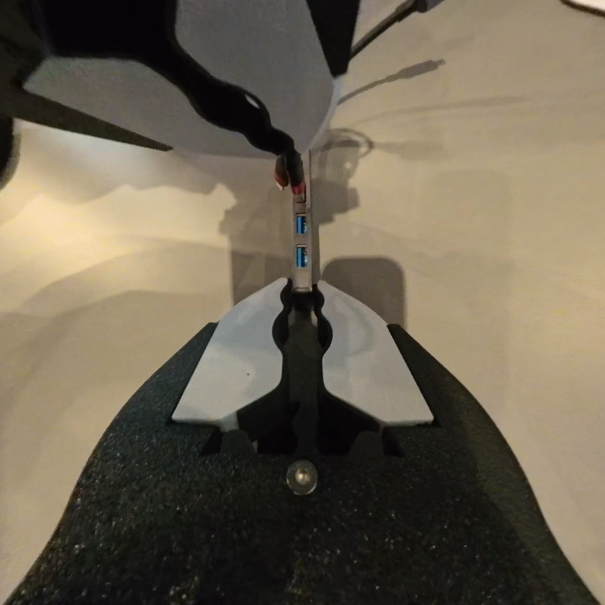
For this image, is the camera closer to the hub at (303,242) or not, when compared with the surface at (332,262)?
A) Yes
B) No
A
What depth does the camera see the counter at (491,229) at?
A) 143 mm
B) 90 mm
A
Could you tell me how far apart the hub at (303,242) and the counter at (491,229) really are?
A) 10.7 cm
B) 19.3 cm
A
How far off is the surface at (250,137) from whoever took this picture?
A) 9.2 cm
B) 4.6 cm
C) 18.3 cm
A
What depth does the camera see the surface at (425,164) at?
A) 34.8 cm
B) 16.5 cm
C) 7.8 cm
B
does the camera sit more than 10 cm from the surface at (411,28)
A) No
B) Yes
B
